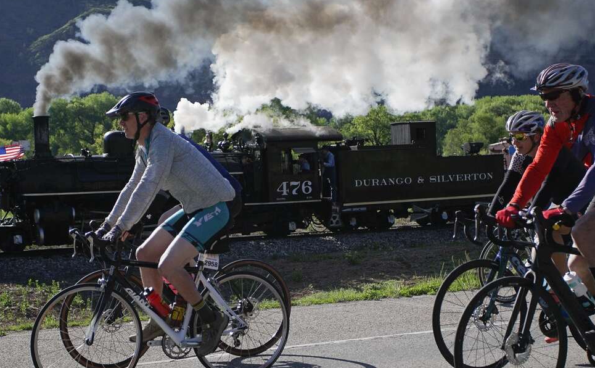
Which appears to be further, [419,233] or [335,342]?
[419,233]

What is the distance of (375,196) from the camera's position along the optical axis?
20.4 m

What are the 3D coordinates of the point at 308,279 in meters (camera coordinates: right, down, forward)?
(0.19, 1.68, 12.98)

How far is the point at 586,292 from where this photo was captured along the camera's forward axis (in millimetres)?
5029

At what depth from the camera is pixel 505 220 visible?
482cm

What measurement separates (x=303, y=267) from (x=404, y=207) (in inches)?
285

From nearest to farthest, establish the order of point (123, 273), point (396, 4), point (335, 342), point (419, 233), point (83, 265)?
1. point (123, 273)
2. point (335, 342)
3. point (83, 265)
4. point (419, 233)
5. point (396, 4)

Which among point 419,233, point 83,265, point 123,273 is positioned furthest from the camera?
point 419,233

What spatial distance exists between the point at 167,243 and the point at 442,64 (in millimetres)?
23552

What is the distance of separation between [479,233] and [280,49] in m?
23.0

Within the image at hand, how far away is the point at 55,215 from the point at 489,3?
55.5 ft

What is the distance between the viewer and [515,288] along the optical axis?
15.5 feet

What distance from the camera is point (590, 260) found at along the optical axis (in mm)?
4945

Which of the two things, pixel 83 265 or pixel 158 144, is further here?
pixel 83 265

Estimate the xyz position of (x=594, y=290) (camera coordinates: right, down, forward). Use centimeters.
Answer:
(199, 71, 505)

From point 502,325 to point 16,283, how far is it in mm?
11184

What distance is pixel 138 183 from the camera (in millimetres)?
5159

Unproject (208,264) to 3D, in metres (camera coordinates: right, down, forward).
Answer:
(-0.67, 0.60, 5.42)

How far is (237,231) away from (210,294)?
1403cm

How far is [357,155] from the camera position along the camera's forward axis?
20.1m

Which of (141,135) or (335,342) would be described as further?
(335,342)

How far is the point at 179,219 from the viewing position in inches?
212

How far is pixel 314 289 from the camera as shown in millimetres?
11665
